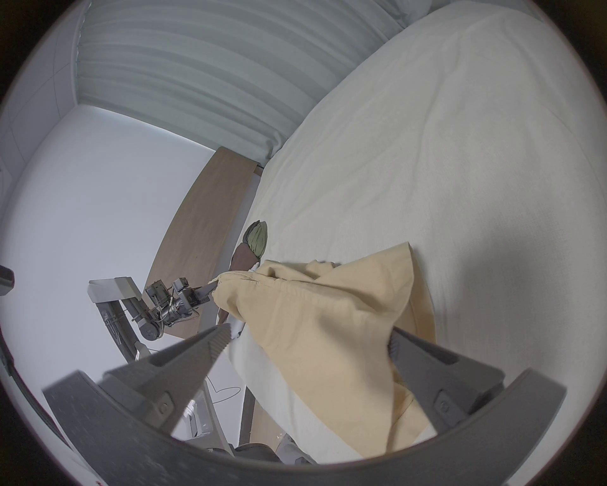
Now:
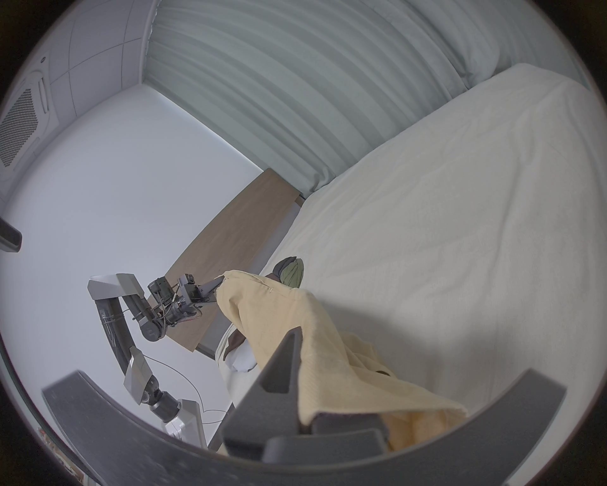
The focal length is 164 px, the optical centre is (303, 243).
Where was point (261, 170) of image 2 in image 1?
[213, 151]
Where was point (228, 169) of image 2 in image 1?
[181, 159]
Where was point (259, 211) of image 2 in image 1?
[221, 191]
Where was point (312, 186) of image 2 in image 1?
[267, 153]
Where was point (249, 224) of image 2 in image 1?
[213, 206]
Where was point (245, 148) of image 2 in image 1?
[193, 134]
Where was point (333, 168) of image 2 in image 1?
[283, 131]
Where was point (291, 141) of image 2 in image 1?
[236, 114]
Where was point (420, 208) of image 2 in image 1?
[352, 139]
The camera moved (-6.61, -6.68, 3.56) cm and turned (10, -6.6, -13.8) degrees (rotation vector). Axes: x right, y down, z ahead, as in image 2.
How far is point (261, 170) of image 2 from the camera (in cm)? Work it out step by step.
Match in image 1: (213, 151)
Lens distortion: too large to triangulate
Estimated depth ≈ 145.5 cm
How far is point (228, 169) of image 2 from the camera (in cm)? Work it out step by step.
Match in image 1: (181, 159)
Lens distortion: too large to triangulate
Estimated depth ≈ 128.8 cm
